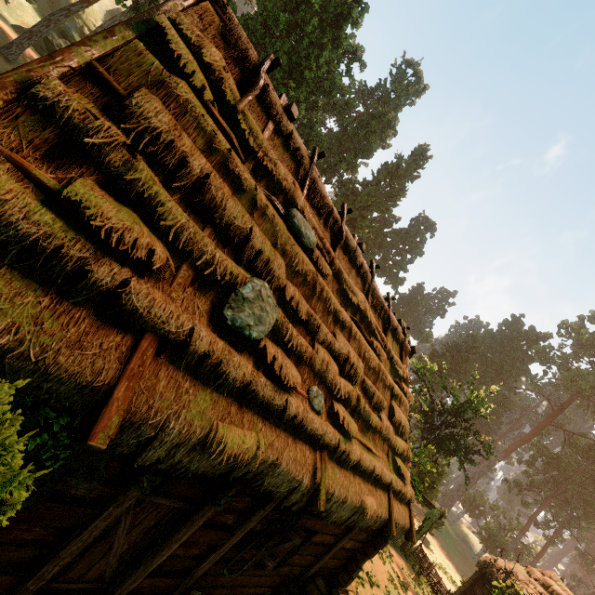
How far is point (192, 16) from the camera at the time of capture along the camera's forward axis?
4406 millimetres

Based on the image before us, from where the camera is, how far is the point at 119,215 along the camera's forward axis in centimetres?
278

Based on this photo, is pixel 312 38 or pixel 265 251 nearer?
pixel 265 251

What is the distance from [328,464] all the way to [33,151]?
609 centimetres

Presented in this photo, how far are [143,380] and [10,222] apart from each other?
5.44ft

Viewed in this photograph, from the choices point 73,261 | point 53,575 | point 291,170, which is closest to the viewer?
point 73,261

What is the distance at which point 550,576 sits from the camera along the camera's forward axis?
744 inches

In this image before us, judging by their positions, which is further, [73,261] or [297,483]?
[297,483]

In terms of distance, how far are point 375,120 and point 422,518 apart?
5288cm

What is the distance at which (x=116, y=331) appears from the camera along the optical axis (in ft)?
9.18

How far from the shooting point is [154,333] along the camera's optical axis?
3.04 meters

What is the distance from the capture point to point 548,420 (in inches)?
1962

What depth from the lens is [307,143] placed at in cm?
3628

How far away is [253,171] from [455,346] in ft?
201

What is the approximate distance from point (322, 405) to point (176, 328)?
3468 millimetres

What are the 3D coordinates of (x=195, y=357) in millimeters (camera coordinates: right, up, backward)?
(-1156, -681, -3379)

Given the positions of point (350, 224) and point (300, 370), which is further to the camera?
point (350, 224)

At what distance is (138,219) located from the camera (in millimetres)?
3113

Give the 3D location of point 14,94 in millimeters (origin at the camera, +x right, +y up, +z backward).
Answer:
(-2312, 1659, -2430)

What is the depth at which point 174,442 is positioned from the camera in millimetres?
3193

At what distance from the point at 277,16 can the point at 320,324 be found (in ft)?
87.6

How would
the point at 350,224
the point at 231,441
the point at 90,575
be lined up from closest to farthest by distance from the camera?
the point at 231,441 → the point at 90,575 → the point at 350,224

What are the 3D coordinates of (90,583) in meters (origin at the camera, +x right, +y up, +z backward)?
(-3.01, -4.17, -4.34)
